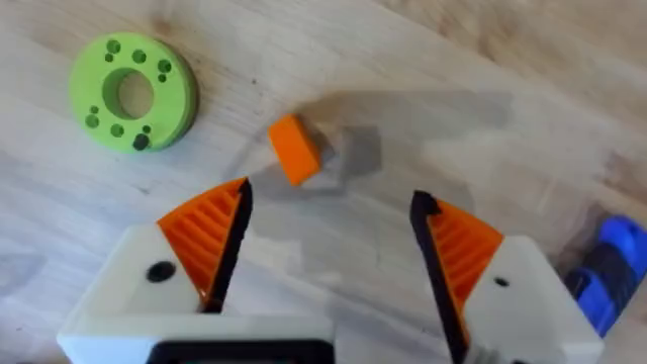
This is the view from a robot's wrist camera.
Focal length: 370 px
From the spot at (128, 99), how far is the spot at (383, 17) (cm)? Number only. 20.9
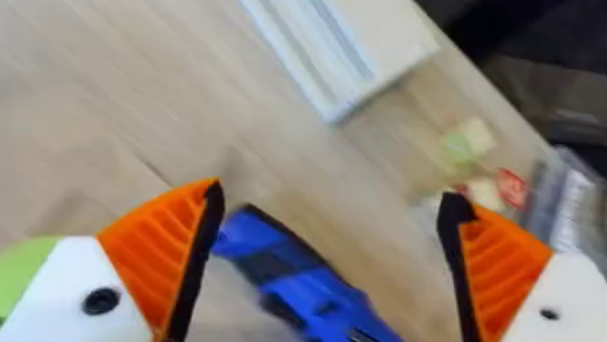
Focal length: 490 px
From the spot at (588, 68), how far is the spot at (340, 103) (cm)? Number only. 203.3
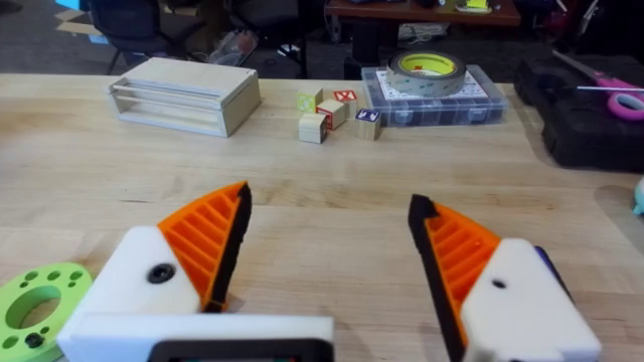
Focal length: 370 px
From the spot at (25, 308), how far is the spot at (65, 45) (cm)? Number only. 351.2
